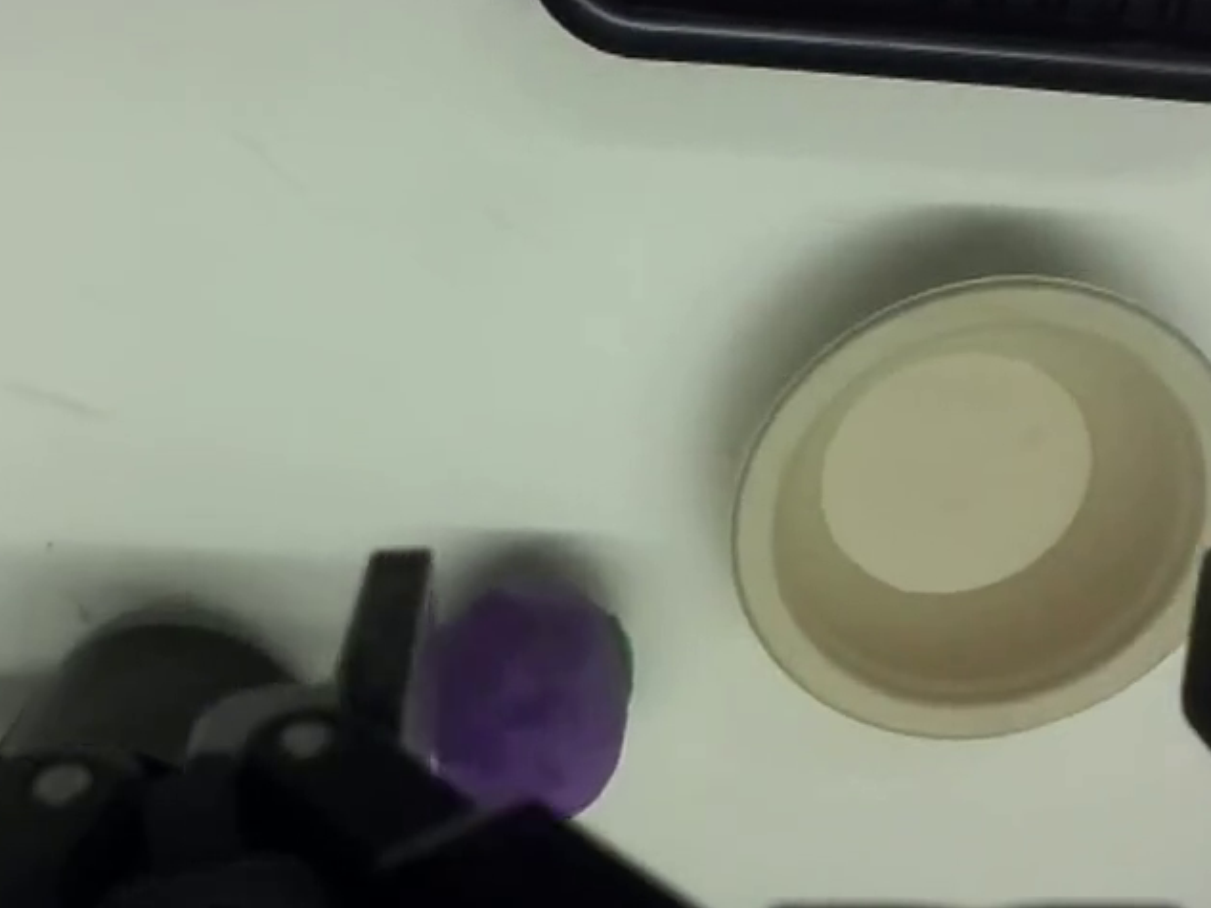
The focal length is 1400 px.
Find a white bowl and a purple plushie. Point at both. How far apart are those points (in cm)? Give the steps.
White bowl: at (993, 492), depth ≈ 46.1 cm
Purple plushie: at (527, 664), depth ≈ 42.8 cm
Offset across the image ≈ 16.2 cm
Depth offset = 46.1 - 42.8 = 3.3 cm
Distance = √(offset across the image² + depth offset²) = √(16.2² + 3.3²) = 16.5 cm
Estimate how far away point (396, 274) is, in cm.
43.3
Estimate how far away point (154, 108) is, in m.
0.412
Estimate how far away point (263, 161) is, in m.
0.419
